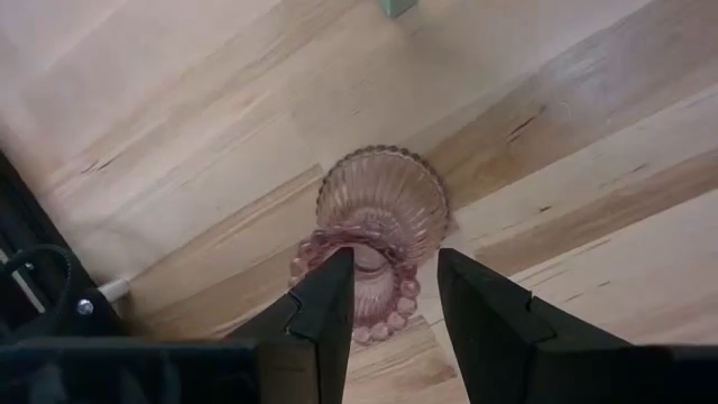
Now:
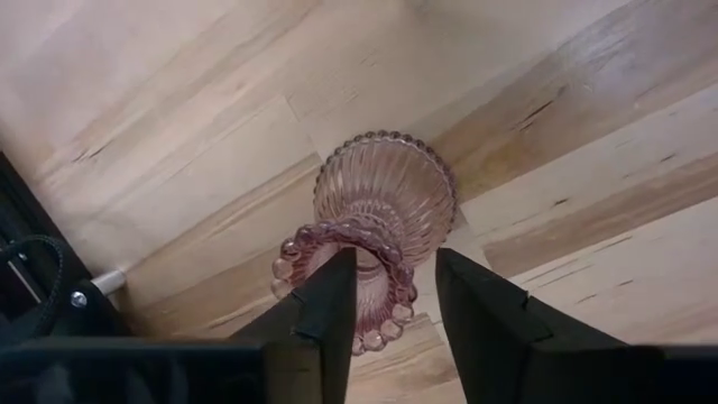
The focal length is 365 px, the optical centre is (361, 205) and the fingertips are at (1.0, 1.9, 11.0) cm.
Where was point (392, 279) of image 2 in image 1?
[397, 275]
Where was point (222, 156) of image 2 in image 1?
[229, 168]
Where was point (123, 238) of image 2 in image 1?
[130, 247]
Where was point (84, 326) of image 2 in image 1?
[87, 331]
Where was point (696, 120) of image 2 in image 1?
[661, 134]
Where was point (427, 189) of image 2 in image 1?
[424, 198]
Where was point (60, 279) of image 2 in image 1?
[68, 287]
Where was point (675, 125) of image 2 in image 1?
[645, 139]
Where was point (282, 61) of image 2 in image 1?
[287, 80]
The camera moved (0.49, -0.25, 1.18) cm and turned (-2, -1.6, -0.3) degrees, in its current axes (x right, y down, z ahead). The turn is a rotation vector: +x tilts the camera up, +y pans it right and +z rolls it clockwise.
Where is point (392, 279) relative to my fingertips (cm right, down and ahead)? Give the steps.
Same point in image 1: (397, 275)
Lens distortion: small
With the camera's turn undone = (397, 275) rotated by (2, 1.6, 0.3) degrees = (407, 262)
Shift in y = 262 - 279 = -17 px
Pixels from centre = 262 - 205 = 57 px
Depth = (focal length · move down - pixels from centre · move ahead) / shift = (365 · (-0.25) - 57 · 1.18) / (-17) = (-91.25 - 67.26) / (-17) = -158.51 / (-17) = 9.3 cm
Right of the camera = (x - centre x) · depth / focal length = (392 - 361) · 9.3 / 365 = 0.8 cm
Down from the camera = (y - centre y) · depth / focal length = (279 - 205) · 9.3 / 365 = 1.9 cm
Offset = (right, down, depth) - fingertips = (0.8, 1.9, 9.3) - (1.0, 1.9, 11.0) = (-0.2, 0.0, -1.7) cm
If I closed now, would that point be between the fingertips? yes
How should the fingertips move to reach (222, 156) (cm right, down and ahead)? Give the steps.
Same point in image 1: (229, 168)
Lens distortion: small
With the camera's turn undone = (229, 168) rotated by (2, 1.6, 0.3) degrees = (240, 155)
Shift in x = 240 - 222 = 18 px
Pixels from centre = 240 - 361 = -121 px
Depth = (focal length · move right - pixels from centre · move ahead) / shift = (365 · 0.49 - (-121) · 1.18) / 18 = (178.85 - (-142.78)) / 18 = 321.63 / 18 = 17.9 cm
Right of the camera = (x - centre x) · depth / focal length = (222 - 361) · 17.9 / 365 = -6.8 cm
Down from the camera = (y - centre y) · depth / focal length = (156 - 205) · 17.9 / 365 = -2.4 cm
Offset = (right, down, depth) - fingertips = (-6.8, -2.4, 17.9) - (1.0, 1.9, 11.0) = (-7.8, -4.3, 6.9) cm
If I closed now, would that point be between the fingertips? no
